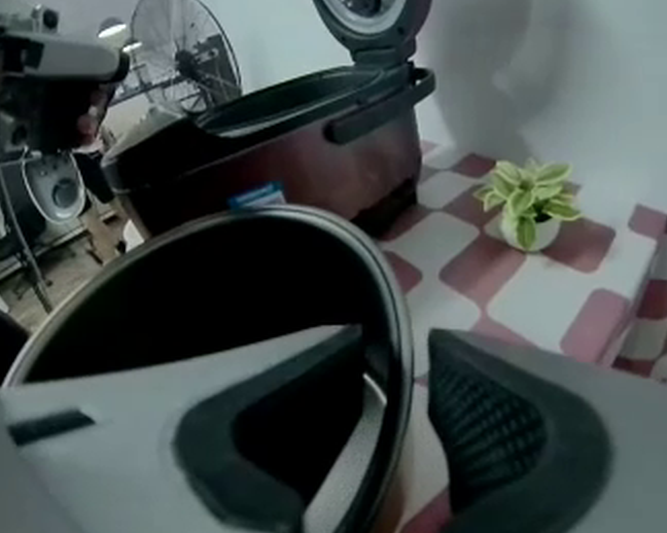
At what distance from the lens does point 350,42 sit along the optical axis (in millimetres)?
374

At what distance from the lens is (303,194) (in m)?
0.275

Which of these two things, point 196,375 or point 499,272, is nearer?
point 196,375

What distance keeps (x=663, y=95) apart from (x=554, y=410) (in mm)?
354

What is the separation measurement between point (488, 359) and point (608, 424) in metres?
0.036

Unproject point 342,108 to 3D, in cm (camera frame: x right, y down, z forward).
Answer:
(0.4, -13.6, 24.6)

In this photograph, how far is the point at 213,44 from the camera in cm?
123.1

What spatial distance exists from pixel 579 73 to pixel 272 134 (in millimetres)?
345

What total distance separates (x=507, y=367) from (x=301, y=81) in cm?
48.5

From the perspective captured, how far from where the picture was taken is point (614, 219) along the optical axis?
266 mm

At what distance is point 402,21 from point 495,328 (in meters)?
0.343

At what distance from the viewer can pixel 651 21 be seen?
0.434 feet

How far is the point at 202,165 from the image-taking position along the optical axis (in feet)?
0.770

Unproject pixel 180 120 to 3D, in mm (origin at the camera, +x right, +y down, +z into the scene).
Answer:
(-119, -102, 211)

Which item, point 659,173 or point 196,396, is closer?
point 196,396

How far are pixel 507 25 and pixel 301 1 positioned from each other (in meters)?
0.666

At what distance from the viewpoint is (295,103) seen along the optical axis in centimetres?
44.1

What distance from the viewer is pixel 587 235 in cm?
27.0

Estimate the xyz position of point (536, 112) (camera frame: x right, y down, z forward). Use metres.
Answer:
(0.266, -0.194, 0.316)

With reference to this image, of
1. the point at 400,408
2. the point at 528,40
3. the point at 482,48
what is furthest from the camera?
the point at 482,48

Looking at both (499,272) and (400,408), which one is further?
(499,272)

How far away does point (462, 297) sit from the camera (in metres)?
0.286

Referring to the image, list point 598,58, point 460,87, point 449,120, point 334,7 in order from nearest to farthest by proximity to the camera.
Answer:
point 598,58
point 334,7
point 460,87
point 449,120
